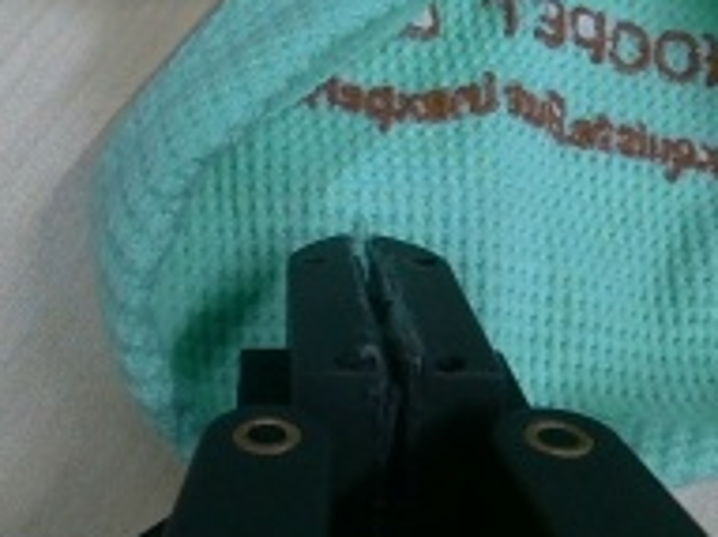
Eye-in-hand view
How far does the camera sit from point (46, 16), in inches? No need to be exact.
Depth: 5 in.
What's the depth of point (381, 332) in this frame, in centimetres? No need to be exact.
About 8 cm from the camera.
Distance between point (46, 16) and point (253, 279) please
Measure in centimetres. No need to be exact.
My estimate is 5 cm.
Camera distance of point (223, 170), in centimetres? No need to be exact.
About 10 cm from the camera.
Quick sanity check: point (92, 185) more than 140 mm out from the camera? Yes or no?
No
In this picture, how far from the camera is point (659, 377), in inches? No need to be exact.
I'd estimate 5 in.
